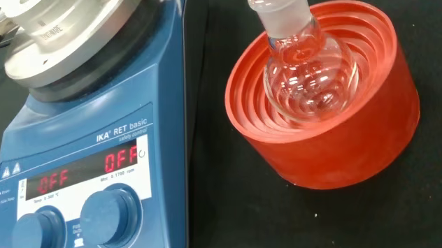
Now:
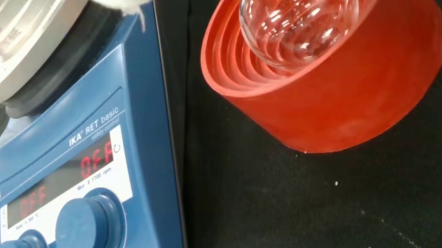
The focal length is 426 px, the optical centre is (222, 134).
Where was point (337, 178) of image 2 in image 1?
[317, 211]
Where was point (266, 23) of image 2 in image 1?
[284, 84]
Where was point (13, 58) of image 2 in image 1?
[55, 53]
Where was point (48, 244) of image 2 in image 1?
[66, 221]
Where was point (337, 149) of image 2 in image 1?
[321, 189]
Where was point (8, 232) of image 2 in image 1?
[25, 203]
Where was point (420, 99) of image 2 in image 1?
[389, 164]
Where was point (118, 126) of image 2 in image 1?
[145, 135]
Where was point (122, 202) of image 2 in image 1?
[140, 200]
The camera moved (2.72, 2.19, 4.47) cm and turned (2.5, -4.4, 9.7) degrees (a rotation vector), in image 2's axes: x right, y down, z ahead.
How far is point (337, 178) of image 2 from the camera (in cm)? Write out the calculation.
Same point in image 1: (317, 211)
Lens distortion: small
With the camera's turn undone = (317, 211) rotated by (-2.5, 4.4, -9.7) degrees = (366, 212)
Disparity in y = 212 - 178 = 34 px
Pixels from centre = 212 - 134 = 78 px
Depth = (focal length * move down - pixels from centre * move ahead) / disparity = (426 * 2.19 - 78 * 4.47) / 34 = (932.94 - 348.66) / 34 = 584.28 / 34 = 17.2 cm
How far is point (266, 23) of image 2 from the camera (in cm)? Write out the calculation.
Same point in image 1: (284, 84)
Lens distortion: small
With the camera's turn undone = (284, 84) rotated by (-2.5, 4.4, -9.7) degrees = (309, 90)
Disparity in y = 90 - 23 = 67 px
Pixels from centre = 90 - 134 = -44 px
Depth = (focal length * move down - pixels from centre * move ahead) / disparity = (426 * 2.19 - (-44) * 4.47) / 67 = (932.94 - (-196.68)) / 67 = 1129.62 / 67 = 16.9 cm
